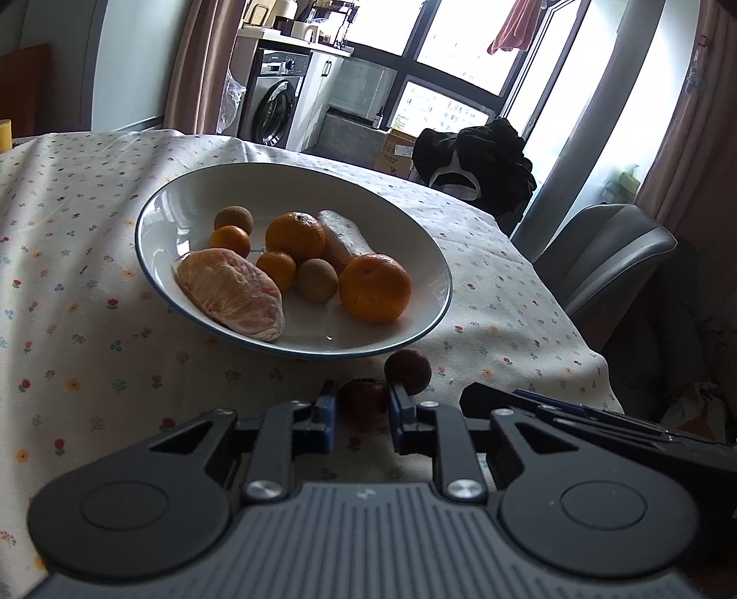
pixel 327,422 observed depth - 9.9 cm
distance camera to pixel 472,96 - 218.1 cm
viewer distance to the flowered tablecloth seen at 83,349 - 13.1 cm
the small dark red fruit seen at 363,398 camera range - 14.7 cm
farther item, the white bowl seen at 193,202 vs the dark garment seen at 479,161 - The dark garment
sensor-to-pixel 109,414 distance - 11.8 cm
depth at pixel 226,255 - 18.1 cm
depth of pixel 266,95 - 139.8 cm
